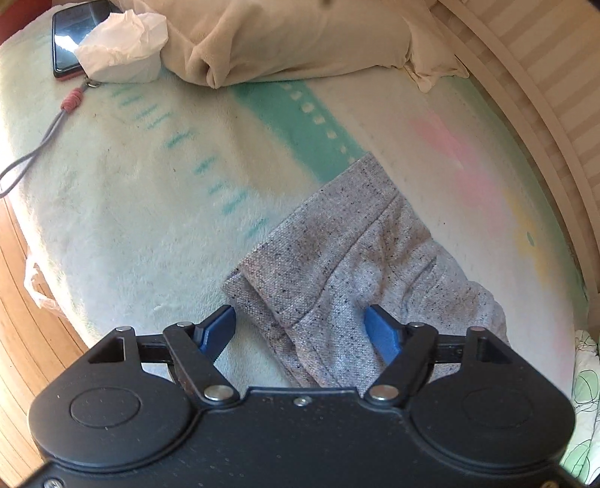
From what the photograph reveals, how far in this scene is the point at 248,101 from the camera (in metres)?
0.223

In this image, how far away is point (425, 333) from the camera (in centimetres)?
9.1

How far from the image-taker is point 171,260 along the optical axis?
153 millimetres

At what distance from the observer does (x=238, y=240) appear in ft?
0.574

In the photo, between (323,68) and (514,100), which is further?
(514,100)

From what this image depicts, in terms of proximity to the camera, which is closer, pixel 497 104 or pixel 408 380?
pixel 408 380

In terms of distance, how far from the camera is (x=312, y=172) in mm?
232

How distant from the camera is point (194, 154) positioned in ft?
0.586

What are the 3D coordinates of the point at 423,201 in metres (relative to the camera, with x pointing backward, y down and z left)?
(-0.323, -0.060, -0.146)

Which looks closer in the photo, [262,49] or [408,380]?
[408,380]

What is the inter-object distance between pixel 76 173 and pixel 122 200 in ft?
0.139

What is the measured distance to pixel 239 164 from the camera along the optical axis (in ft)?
0.639

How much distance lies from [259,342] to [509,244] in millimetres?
546

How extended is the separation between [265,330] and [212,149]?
0.131m

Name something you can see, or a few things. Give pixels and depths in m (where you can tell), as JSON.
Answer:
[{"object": "stitched band", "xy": [356, 244]}, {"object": "beige pillow", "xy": [300, 33], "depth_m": 0.202}, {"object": "crumpled tissue", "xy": [123, 48], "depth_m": 0.127}, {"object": "phone", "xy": [71, 33]}]

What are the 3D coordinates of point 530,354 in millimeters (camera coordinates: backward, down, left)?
(-385, 202, -436)

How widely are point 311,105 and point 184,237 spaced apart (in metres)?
0.203

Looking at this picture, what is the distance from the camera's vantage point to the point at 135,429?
43mm
